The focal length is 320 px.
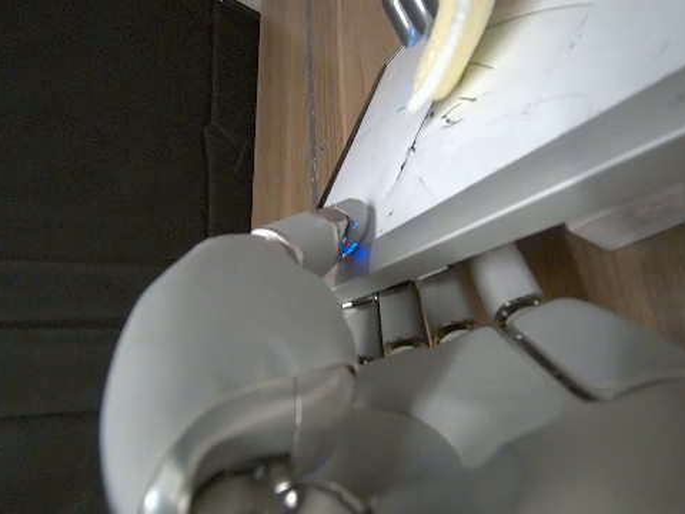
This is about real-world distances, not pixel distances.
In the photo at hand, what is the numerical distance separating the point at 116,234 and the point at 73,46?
343 millimetres

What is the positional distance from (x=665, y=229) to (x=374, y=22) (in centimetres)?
36.6

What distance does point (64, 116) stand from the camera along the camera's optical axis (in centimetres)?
56.0

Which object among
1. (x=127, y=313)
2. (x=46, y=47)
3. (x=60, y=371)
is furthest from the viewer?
(x=46, y=47)

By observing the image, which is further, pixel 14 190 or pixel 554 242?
pixel 14 190

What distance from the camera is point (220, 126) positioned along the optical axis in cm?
72.6

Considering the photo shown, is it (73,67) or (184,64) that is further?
(184,64)

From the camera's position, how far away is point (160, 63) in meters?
0.691

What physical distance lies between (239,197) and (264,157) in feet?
0.319

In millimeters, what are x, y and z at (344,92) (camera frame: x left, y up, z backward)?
(-4, 201, -427)

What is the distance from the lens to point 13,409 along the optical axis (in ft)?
1.368

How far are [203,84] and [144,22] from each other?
0.503 feet

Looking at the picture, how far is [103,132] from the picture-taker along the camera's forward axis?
585 mm

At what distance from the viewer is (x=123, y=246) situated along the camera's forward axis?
54.4 centimetres

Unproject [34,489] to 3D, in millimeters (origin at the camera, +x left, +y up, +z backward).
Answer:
(384, -267, -404)

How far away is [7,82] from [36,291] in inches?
12.75

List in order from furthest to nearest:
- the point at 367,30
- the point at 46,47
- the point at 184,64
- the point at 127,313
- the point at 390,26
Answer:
the point at 184,64
the point at 46,47
the point at 127,313
the point at 367,30
the point at 390,26

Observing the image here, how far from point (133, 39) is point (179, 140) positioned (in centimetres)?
21.6

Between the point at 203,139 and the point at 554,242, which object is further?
the point at 203,139

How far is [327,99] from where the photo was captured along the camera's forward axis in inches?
18.38

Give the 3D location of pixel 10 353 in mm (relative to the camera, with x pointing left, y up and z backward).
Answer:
(437, -117, -432)

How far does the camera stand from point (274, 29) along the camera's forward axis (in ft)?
2.405

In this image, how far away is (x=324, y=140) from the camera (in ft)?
1.494
